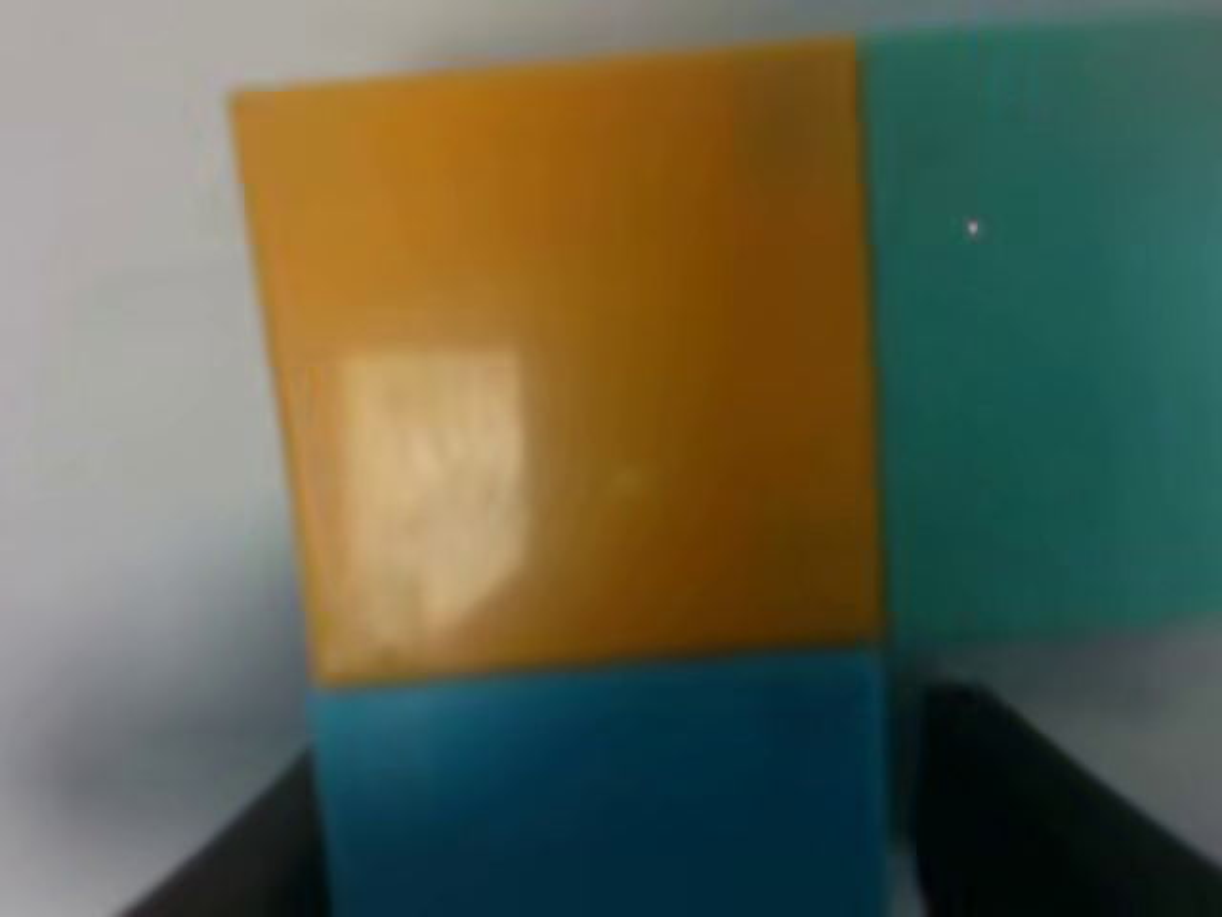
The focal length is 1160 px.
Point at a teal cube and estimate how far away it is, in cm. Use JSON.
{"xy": [1041, 325], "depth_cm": 9.1}
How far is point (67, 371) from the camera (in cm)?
12.0
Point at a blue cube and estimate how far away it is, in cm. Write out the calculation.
Location: (602, 784)
Edge pixels: (316, 783), (886, 783)
Span in pixels = 886 − 316 = 570 px
Actual span ≈ 4.6 cm
Distance = focal length × actual span ÷ span in pixels = 1160 × 4.6 ÷ 570 = 9.4 cm
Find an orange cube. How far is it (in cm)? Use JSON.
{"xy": [573, 342], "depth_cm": 8.6}
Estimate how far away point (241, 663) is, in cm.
12.5
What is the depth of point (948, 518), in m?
0.094
